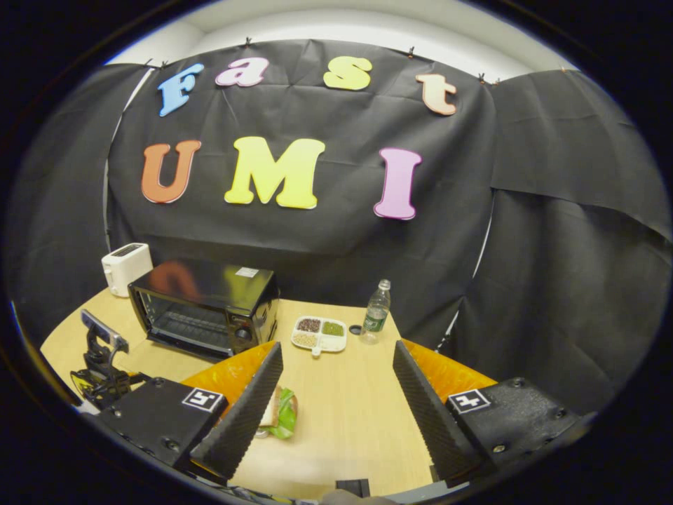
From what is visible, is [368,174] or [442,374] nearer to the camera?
[442,374]

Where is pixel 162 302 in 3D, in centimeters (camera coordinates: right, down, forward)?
(-48.7, 15.7, 47.5)

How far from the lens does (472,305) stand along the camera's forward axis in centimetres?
78.6

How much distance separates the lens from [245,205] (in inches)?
29.02

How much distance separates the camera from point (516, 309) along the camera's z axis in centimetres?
56.0

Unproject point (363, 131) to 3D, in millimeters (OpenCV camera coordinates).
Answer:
(98, -498, 704)

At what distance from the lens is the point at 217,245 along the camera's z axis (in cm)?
75.2

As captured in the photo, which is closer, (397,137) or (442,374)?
(442,374)

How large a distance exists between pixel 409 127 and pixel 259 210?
0.662 meters

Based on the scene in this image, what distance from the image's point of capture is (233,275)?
51.1 cm

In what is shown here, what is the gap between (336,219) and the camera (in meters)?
0.772

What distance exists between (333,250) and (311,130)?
509 mm

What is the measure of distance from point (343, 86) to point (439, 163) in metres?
0.511

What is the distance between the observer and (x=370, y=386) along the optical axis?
425 millimetres

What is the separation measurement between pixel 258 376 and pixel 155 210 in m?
0.950

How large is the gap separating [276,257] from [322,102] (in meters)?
0.688

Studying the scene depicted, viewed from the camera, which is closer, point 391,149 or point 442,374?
point 442,374

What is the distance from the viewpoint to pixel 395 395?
0.393m

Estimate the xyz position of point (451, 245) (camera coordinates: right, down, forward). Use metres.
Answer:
(0.449, -0.031, 0.797)

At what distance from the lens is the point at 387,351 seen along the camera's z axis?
55.0 cm

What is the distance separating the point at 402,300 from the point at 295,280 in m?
0.423
